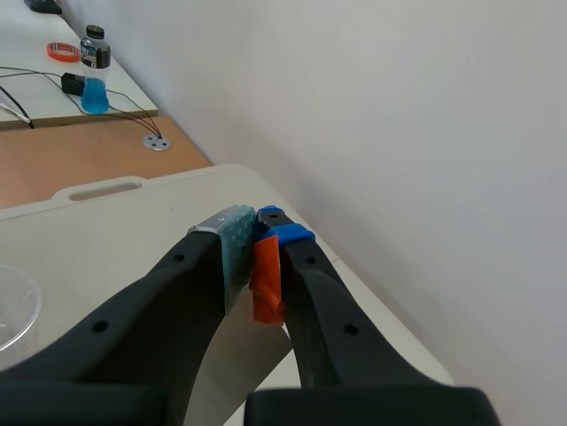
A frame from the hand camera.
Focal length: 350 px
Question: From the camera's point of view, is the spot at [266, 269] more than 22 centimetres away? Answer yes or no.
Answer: No.

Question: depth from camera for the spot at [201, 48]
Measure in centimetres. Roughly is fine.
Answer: 88 centimetres.

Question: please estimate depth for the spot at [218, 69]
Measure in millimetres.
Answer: 862 millimetres.

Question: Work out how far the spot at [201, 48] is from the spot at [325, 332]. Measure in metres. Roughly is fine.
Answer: 0.96 metres.

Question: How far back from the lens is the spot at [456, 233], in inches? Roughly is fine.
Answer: 23 inches.

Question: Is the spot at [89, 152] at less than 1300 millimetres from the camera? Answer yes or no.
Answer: Yes.

